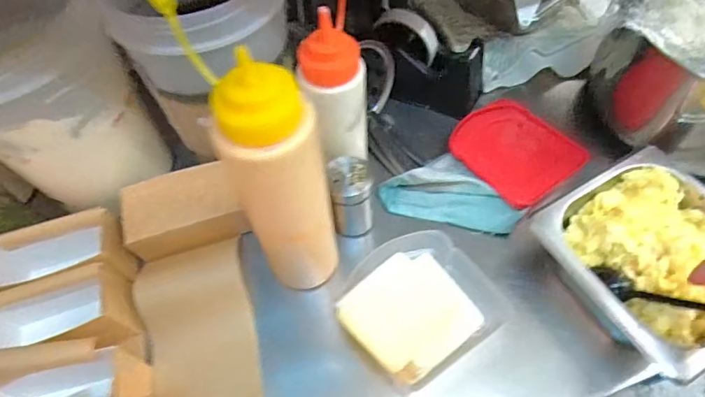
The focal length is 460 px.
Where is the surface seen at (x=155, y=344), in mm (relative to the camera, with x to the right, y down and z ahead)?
(-188, 139, 434)

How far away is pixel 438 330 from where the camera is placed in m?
0.41

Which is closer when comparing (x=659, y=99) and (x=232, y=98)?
(x=232, y=98)

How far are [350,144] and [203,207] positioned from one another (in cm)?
16.3

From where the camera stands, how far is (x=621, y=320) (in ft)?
1.23

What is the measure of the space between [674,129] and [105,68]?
0.57 meters

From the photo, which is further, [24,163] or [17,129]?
[24,163]

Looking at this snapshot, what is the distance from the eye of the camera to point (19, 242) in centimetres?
41.9

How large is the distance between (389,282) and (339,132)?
0.487 feet

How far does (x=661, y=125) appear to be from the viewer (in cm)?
48.2

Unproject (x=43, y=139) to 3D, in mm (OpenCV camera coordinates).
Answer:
(-266, -51, 392)

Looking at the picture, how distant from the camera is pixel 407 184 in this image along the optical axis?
49.2cm

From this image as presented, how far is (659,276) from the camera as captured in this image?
404 millimetres

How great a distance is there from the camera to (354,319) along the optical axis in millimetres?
403

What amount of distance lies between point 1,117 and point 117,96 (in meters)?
0.10

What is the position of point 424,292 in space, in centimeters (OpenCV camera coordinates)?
(6.6, 8.6, 41.6)

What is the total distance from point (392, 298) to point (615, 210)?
0.738 feet

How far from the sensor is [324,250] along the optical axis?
1.433ft

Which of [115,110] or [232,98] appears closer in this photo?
[232,98]

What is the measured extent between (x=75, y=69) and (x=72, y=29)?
34 mm

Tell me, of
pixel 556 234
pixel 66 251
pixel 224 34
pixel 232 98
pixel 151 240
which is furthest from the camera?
pixel 66 251

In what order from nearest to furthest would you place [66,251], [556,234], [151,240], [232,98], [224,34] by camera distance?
[232,98] → [224,34] → [556,234] → [151,240] → [66,251]

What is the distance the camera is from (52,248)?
517 millimetres
